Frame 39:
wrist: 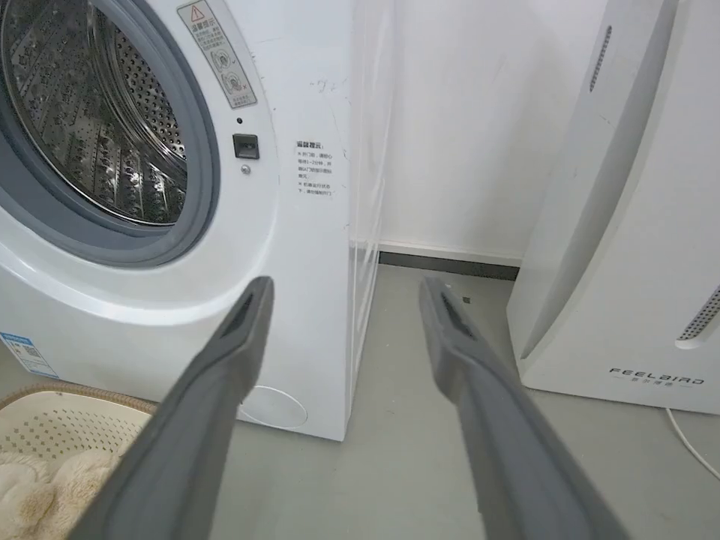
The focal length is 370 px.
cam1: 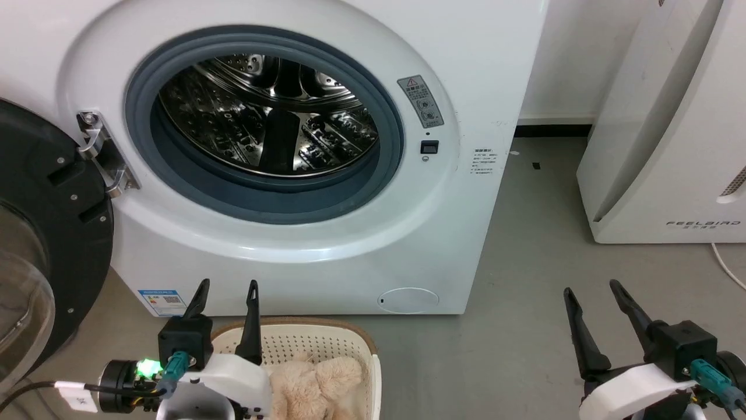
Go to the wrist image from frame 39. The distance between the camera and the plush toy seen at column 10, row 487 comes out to thirty-nine centimetres.
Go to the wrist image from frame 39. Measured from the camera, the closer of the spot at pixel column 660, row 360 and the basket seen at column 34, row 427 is the basket seen at column 34, row 427.
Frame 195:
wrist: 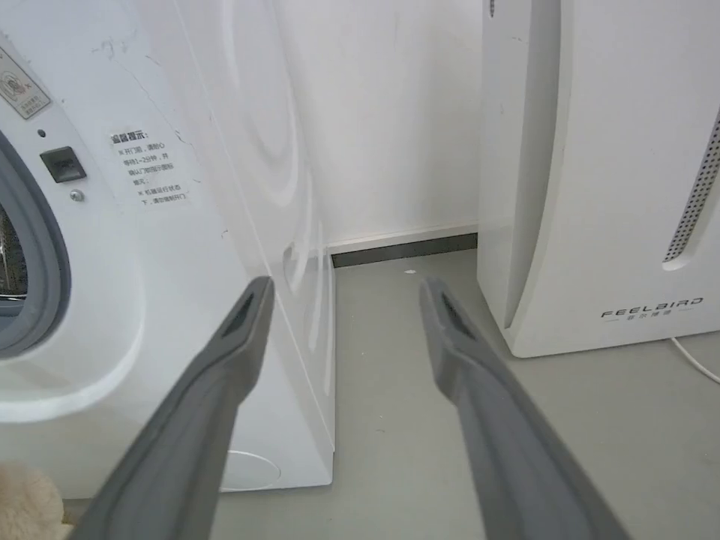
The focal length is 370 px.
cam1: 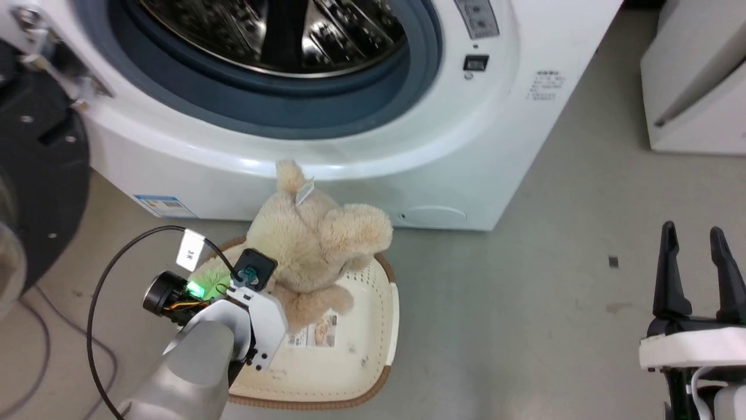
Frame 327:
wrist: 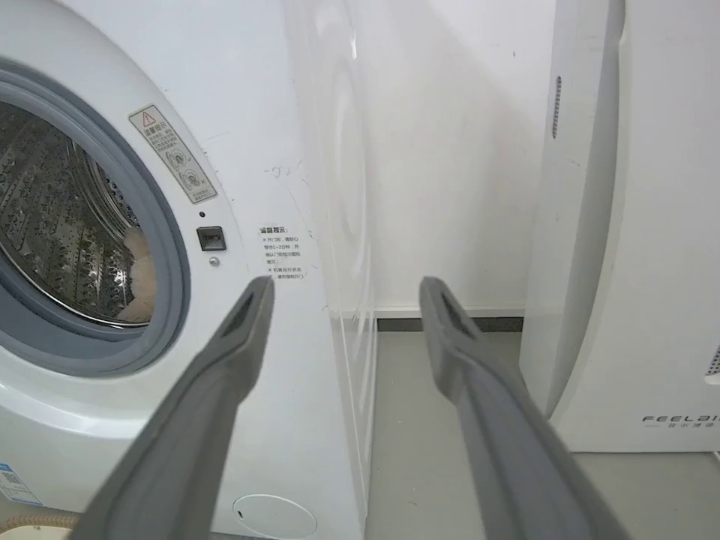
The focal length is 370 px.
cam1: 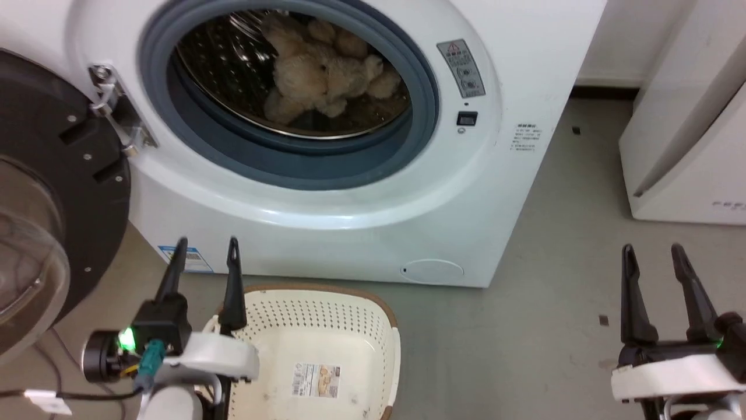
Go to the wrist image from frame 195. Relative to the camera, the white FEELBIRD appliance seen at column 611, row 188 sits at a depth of forty-two centimetres.
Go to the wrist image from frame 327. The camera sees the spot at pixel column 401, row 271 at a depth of ninety centimetres.
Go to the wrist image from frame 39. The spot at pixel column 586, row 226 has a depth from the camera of fifty-one centimetres.
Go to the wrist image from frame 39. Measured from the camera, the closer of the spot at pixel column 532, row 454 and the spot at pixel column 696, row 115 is the spot at pixel column 532, row 454.
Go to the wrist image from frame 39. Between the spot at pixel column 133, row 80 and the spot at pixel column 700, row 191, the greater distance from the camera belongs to the spot at pixel column 133, row 80.
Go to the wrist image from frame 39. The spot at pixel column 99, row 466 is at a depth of forty-four centimetres.
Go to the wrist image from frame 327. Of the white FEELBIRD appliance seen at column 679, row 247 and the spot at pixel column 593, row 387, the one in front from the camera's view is the white FEELBIRD appliance seen at column 679, row 247.
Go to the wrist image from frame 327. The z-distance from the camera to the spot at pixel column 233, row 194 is twenty-eight centimetres.
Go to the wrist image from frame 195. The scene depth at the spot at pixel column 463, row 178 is seventy-nine centimetres.
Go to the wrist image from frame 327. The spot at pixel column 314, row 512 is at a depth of forty-six centimetres.
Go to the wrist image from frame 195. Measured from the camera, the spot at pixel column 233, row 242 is twenty-six centimetres away.
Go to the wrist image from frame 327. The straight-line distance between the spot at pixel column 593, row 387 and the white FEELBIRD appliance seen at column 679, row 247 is twenty-two centimetres.
